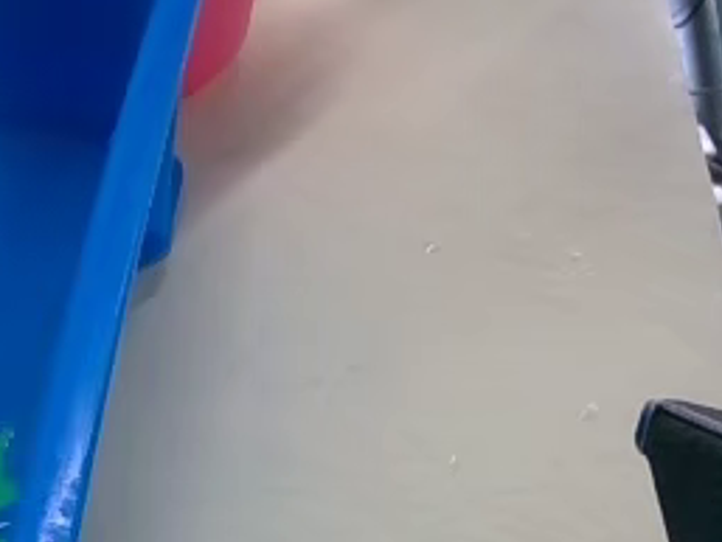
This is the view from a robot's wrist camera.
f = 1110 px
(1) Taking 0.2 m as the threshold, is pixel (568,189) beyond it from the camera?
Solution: yes
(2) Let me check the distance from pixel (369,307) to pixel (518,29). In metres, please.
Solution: Somewhere around 0.166 m.
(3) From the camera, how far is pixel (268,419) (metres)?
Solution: I'd say 0.266 m.
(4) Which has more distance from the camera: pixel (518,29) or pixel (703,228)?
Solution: Pixel (518,29) lies farther out.
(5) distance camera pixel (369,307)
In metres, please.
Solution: The camera is 0.303 m from pixel (369,307).
